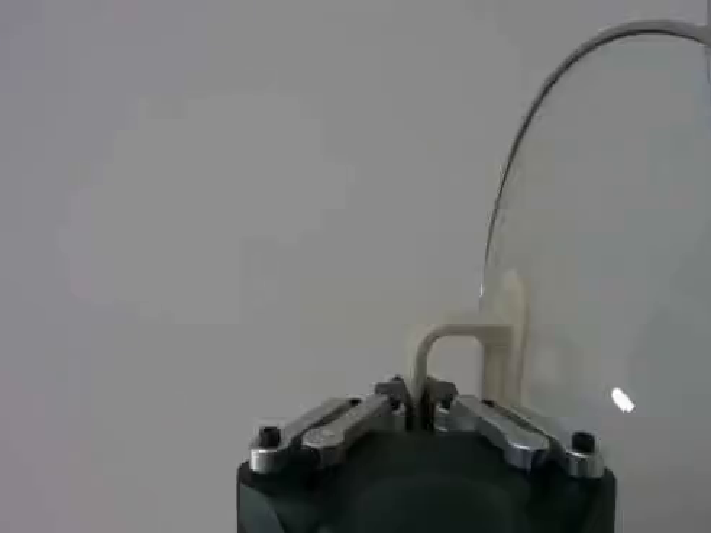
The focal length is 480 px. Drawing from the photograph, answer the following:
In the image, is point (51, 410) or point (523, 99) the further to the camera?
point (51, 410)

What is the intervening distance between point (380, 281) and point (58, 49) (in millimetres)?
441

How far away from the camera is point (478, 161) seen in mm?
486

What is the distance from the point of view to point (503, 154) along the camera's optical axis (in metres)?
0.478

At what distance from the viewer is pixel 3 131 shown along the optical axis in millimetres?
592

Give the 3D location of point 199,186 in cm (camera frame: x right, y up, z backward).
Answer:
(-18.1, 9.4, -57.0)

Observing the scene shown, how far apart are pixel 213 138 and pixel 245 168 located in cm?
4.8

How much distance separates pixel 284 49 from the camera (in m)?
0.494

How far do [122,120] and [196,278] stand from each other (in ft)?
0.653

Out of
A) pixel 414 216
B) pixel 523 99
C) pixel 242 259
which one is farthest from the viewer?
pixel 242 259

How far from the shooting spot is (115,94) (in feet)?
1.823

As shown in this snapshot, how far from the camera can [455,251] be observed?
0.528 metres

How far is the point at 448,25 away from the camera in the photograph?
44.6 centimetres

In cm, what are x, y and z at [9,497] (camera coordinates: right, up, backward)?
(-51.3, -34.4, -74.5)

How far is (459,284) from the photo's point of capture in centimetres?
53.9

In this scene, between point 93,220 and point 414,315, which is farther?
point 93,220

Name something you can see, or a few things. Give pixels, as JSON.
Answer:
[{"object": "cover", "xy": [652, 259]}]

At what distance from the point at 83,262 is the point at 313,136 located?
33.6cm
